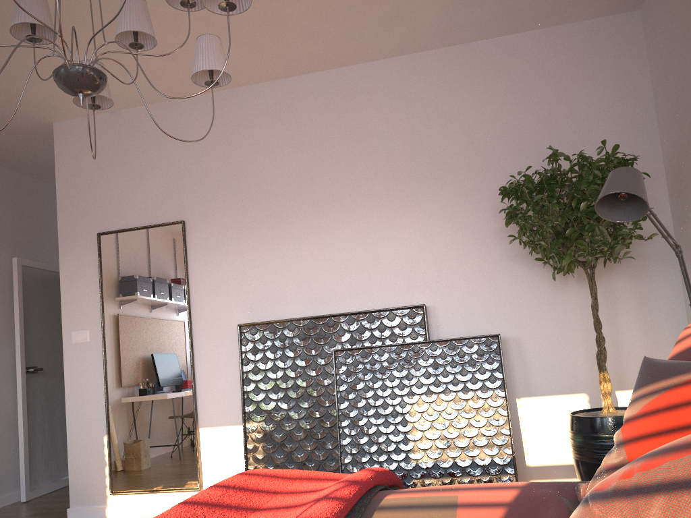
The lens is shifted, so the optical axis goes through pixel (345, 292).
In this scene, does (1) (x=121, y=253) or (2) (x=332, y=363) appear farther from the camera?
(1) (x=121, y=253)

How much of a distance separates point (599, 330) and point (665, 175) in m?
1.11

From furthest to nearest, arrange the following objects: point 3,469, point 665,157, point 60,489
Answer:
point 60,489, point 3,469, point 665,157

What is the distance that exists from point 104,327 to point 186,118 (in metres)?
1.61

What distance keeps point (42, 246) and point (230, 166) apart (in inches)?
103

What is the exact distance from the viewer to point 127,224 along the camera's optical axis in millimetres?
4311

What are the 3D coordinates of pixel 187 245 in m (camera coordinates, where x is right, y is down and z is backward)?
(-1.11, -0.32, -4.20)

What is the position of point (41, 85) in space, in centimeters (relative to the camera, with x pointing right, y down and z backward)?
(-200, -136, -392)

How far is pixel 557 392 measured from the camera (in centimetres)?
360

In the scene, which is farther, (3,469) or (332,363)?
(3,469)

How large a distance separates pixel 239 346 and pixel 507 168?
2.07 m

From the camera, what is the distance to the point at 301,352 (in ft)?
12.7

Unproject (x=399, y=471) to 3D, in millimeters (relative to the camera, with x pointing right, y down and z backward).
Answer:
(315, 1057, -3509)

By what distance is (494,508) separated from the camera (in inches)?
61.5

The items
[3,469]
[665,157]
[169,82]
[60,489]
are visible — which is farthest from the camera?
[60,489]

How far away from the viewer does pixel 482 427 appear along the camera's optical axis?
3458 millimetres

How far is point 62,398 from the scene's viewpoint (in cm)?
561

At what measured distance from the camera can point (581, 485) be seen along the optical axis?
1.62m

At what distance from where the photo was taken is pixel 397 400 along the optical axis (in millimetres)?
3595

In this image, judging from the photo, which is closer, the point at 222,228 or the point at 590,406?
the point at 590,406

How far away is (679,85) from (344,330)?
7.64ft

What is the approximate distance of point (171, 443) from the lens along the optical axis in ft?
13.4

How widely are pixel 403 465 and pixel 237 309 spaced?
1.52m
